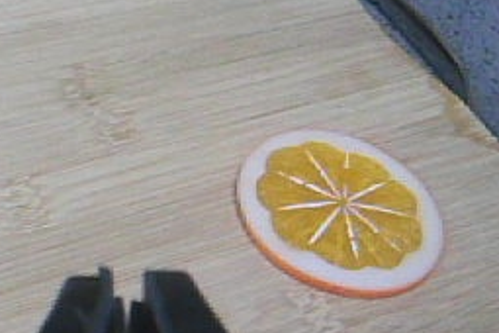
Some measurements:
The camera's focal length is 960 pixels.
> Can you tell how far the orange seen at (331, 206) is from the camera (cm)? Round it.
27 cm.
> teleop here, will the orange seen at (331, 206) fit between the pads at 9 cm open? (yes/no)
Yes.
